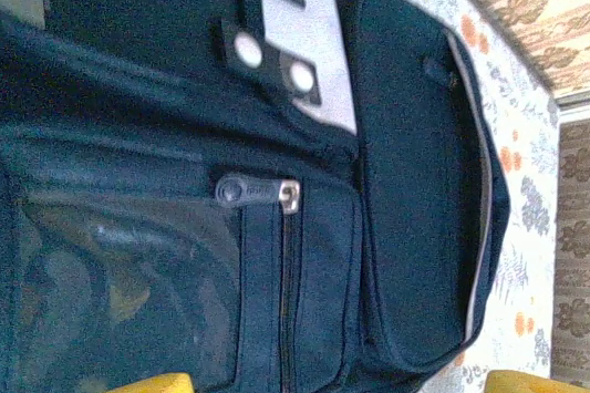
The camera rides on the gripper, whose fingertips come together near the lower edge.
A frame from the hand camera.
Before approaching the zipper seen at [237, 190], the arm must first move 1.6in left and 0.4in up.
To point right at the bag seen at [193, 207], I need to shift 2.2in left and 0.3in up.
The gripper's remaining advance to be level with the bag is 3.3in.
